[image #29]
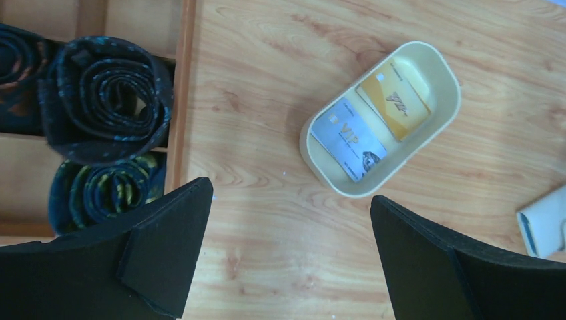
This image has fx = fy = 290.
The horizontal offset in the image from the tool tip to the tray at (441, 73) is 6.8 inches to the right.
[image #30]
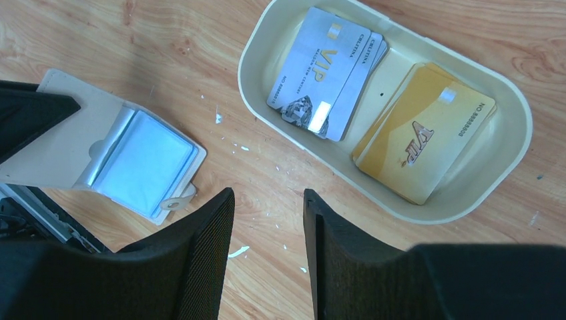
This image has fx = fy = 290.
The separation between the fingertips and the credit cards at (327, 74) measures 4.9 inches.
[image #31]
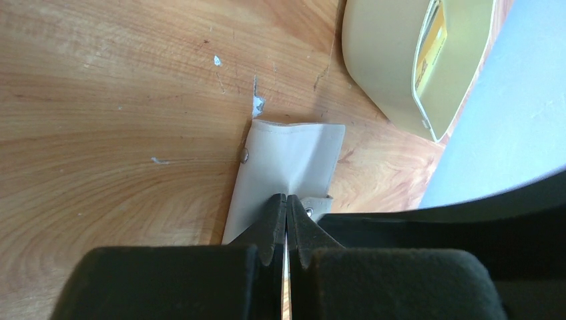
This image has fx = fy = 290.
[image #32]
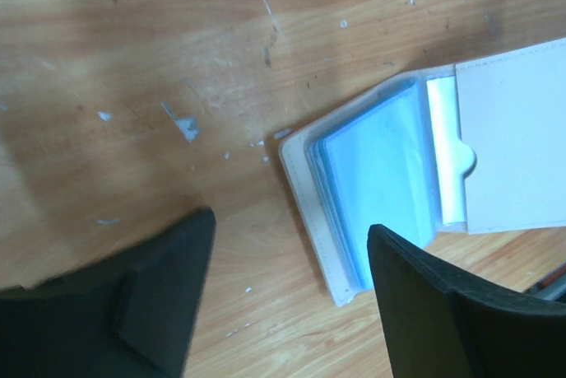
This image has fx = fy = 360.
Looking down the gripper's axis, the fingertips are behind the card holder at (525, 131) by 1.9 inches.
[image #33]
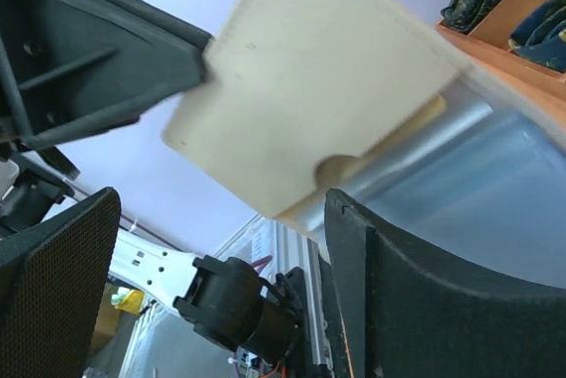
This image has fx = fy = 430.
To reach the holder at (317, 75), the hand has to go right.
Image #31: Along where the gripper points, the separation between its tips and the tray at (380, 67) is 1.7 inches.
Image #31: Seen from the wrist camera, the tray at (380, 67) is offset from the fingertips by 1.7 inches to the right.
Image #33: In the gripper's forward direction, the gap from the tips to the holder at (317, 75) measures 0.6 inches.
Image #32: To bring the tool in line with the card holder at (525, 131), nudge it right.
